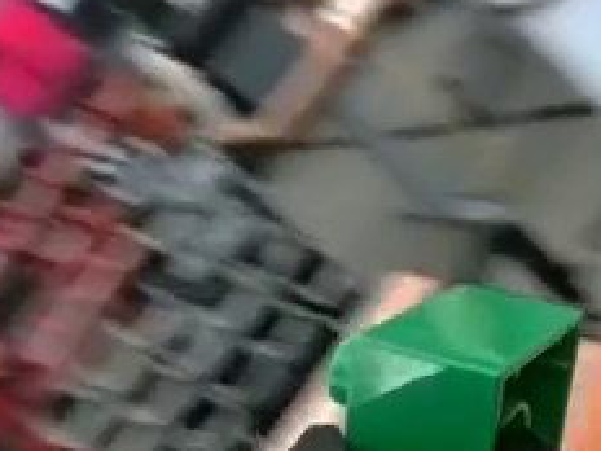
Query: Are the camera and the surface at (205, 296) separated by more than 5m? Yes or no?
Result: No.
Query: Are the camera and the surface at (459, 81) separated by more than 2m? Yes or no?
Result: Yes.
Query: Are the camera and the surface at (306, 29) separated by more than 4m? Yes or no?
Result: No.
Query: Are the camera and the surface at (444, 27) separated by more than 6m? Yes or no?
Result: No.
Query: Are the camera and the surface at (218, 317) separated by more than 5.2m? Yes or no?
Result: No.
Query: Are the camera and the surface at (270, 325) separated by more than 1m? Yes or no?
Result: Yes.
